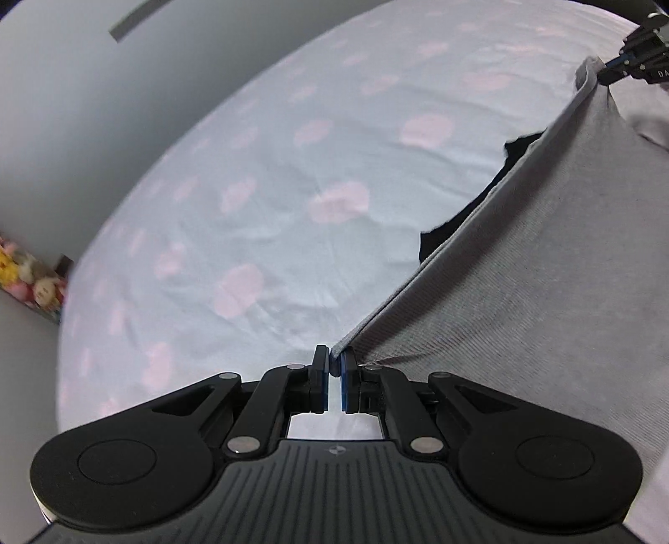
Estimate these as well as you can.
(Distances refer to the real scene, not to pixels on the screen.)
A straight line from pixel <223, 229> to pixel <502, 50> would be 54 cm long.
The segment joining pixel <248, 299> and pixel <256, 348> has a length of 6 cm.
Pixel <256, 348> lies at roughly 28 cm from the camera.
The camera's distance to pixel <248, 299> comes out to 31 cm.
